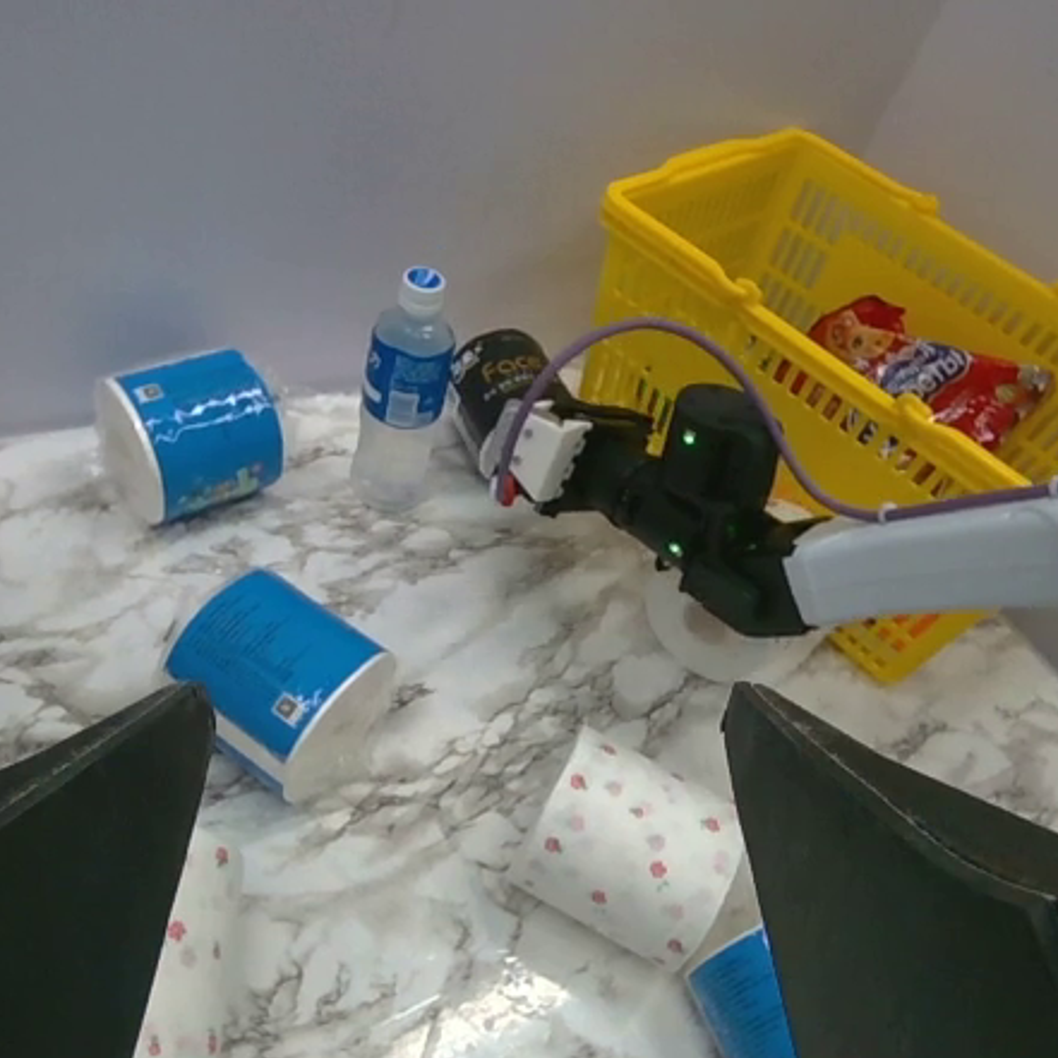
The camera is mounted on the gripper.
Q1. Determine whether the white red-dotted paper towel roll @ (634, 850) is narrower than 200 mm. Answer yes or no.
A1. yes

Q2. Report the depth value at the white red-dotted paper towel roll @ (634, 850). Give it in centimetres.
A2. about 53.5 cm

